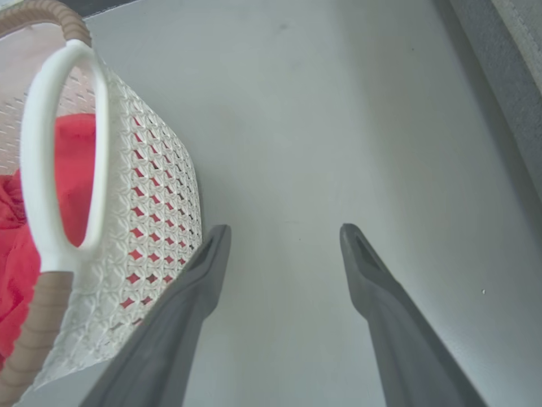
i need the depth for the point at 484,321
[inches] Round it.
roughly 8 inches
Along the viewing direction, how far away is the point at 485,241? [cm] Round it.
roughly 22 centimetres
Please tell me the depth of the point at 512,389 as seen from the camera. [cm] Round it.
roughly 18 centimetres
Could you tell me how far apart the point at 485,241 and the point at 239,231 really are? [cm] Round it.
roughly 22 centimetres
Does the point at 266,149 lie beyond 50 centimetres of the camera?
no
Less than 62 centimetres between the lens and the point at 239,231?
yes
